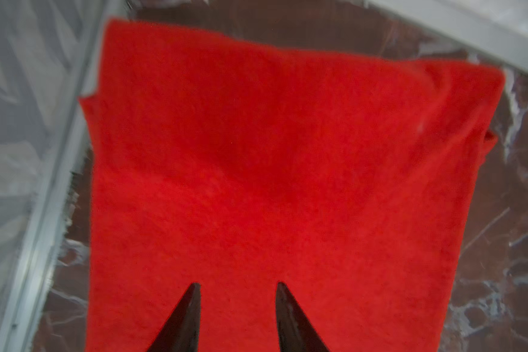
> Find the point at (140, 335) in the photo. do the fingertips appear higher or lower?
Higher
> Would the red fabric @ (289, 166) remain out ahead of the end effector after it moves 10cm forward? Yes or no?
No
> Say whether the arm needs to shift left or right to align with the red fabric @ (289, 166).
Right
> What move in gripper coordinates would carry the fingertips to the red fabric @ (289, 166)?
Right 3.5cm, up 3.6cm, forward 6.0cm
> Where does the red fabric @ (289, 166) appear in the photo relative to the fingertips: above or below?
Above
